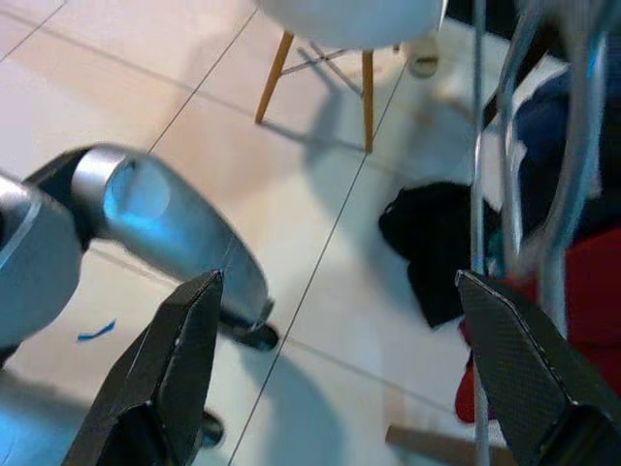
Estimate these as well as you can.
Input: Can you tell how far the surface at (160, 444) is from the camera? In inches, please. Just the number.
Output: 2.7
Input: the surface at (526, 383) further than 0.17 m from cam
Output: no
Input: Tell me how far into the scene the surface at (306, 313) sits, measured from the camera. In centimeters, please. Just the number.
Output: 91.6
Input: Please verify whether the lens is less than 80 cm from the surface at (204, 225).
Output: yes
